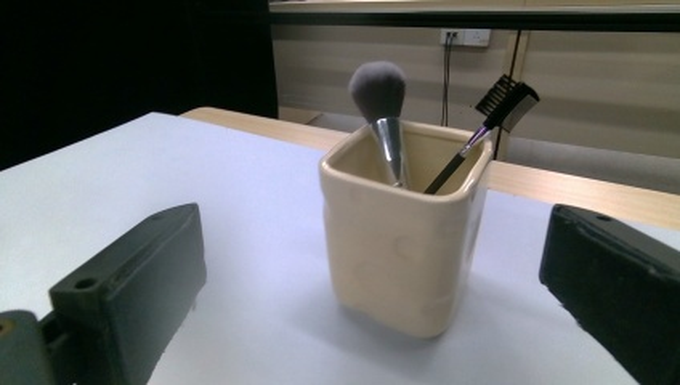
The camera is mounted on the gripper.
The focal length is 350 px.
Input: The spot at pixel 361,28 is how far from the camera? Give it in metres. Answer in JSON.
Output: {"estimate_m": 1.45}
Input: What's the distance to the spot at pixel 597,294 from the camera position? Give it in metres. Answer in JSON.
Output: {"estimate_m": 0.07}
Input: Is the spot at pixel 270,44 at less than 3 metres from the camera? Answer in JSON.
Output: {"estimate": true}
